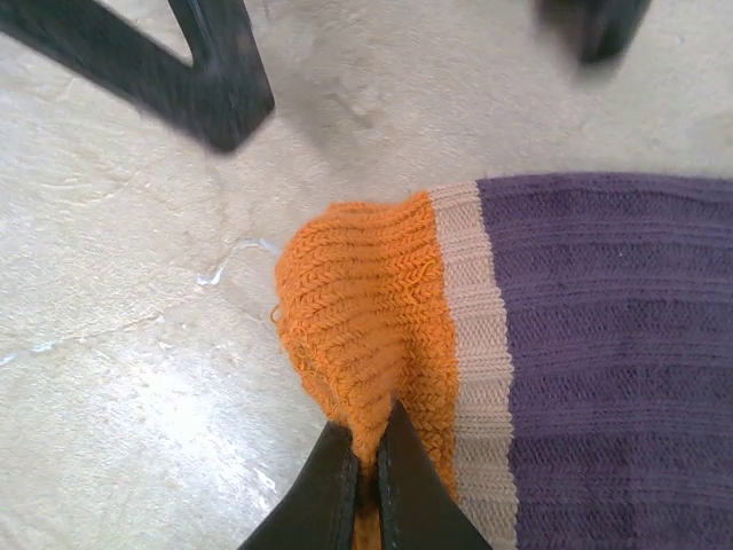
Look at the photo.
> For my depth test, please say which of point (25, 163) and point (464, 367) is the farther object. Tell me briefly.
Point (25, 163), I'd say.
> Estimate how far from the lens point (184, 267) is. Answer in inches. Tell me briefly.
That's 4.5 inches.
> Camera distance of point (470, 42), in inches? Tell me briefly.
It's roughly 4.7 inches from the lens.
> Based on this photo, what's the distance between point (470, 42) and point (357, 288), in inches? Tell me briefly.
They're about 3.0 inches apart.
